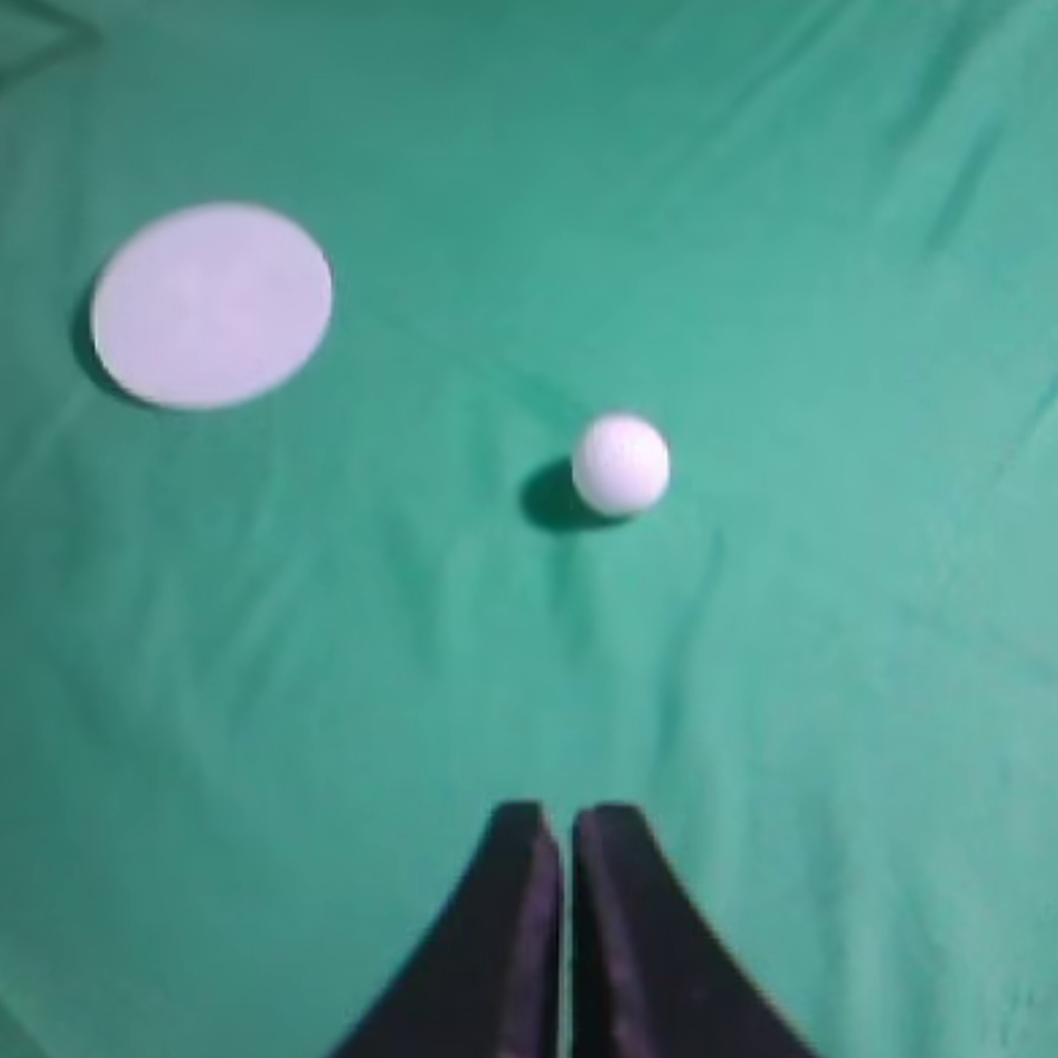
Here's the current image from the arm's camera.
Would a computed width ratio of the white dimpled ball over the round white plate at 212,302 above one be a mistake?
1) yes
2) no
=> 1)
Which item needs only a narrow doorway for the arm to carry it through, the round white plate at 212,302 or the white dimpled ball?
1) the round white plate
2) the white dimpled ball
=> 2)
